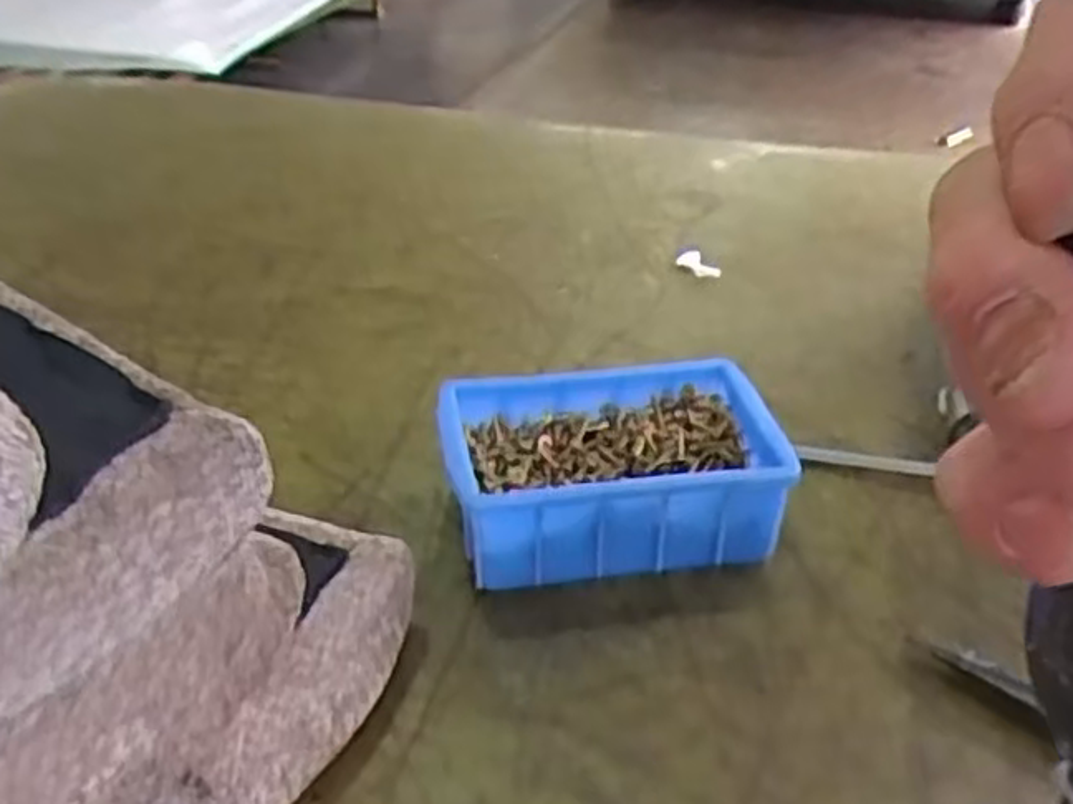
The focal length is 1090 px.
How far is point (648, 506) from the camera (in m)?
0.455
